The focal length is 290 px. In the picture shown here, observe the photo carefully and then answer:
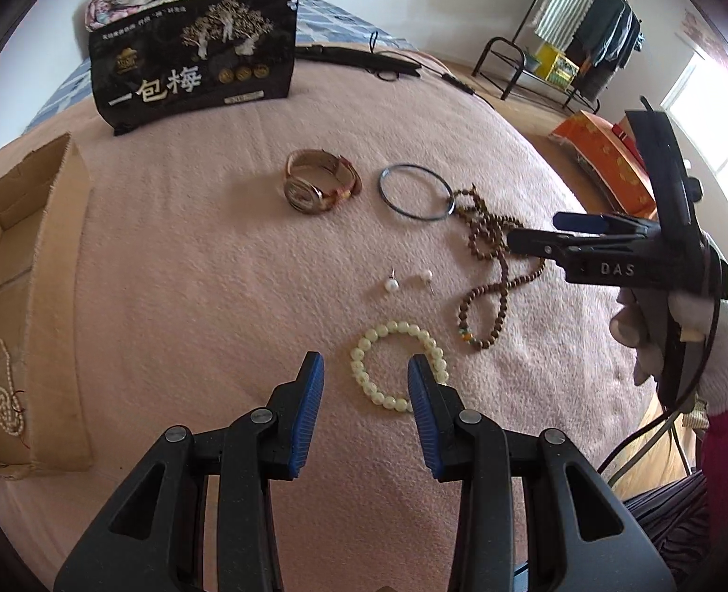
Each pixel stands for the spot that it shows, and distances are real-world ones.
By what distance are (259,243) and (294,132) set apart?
0.139 metres

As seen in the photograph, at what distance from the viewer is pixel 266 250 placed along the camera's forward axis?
0.187 meters

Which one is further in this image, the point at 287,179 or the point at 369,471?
the point at 287,179

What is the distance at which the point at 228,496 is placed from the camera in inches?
1.91

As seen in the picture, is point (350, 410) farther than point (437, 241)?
No

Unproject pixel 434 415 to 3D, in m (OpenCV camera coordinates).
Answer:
(0.021, 0.036, 0.080)

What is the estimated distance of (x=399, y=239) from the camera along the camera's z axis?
21.7cm

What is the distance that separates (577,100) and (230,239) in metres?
2.997

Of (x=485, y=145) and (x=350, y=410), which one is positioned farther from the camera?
(x=485, y=145)

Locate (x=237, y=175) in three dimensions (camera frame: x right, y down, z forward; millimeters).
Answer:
(-105, -99, 210)

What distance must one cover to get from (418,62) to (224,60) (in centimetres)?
39.5

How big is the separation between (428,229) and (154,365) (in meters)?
0.223

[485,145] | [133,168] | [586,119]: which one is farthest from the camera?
[586,119]

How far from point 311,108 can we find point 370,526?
38.1 centimetres

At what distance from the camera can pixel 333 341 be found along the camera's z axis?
17.3 cm

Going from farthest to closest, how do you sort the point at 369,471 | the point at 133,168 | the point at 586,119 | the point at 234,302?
the point at 586,119, the point at 133,168, the point at 234,302, the point at 369,471

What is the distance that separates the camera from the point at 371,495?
5.44 inches

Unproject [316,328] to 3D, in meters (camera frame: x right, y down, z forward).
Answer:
(-0.029, 0.019, 0.173)

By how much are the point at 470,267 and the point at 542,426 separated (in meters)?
0.143

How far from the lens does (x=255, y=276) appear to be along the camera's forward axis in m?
0.177

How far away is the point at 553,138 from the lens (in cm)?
123.1

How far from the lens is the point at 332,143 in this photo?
25.1 centimetres

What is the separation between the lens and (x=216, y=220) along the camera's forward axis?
18.8 cm
